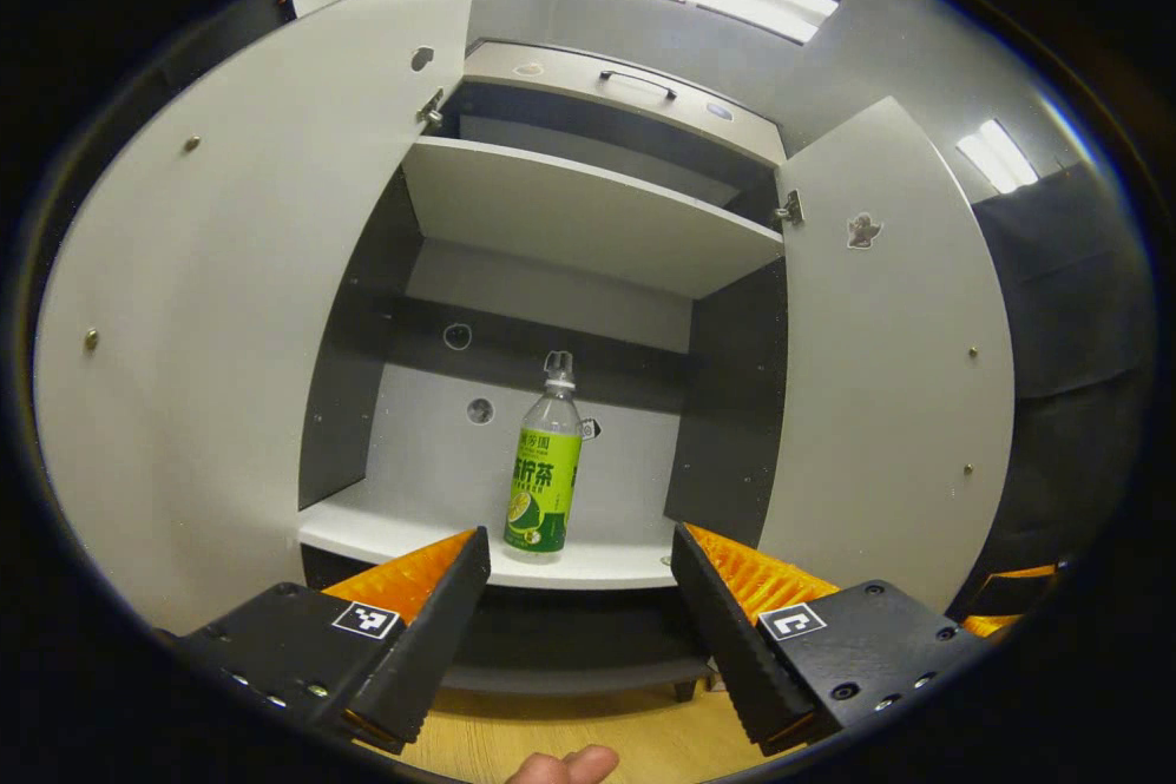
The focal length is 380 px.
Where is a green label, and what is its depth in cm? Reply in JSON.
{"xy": [546, 461], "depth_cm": 31.0}
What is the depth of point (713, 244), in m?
0.44
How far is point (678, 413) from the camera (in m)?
0.59
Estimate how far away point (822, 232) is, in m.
0.34
